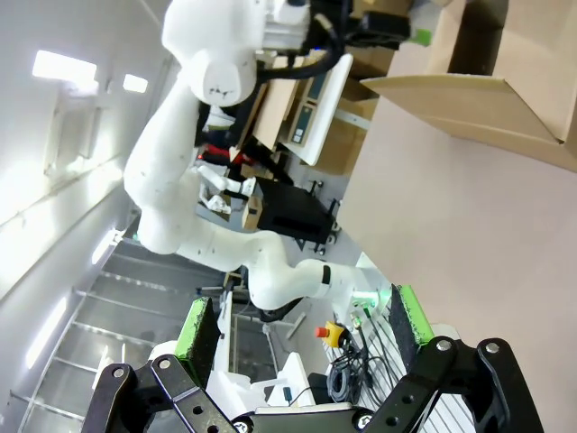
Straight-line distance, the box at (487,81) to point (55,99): 286 centimeters.
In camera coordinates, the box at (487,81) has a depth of 25 centimeters.
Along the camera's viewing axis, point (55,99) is 205 centimeters out.
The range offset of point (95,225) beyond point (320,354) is 115 centimeters.
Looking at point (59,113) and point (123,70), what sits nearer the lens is point (59,113).
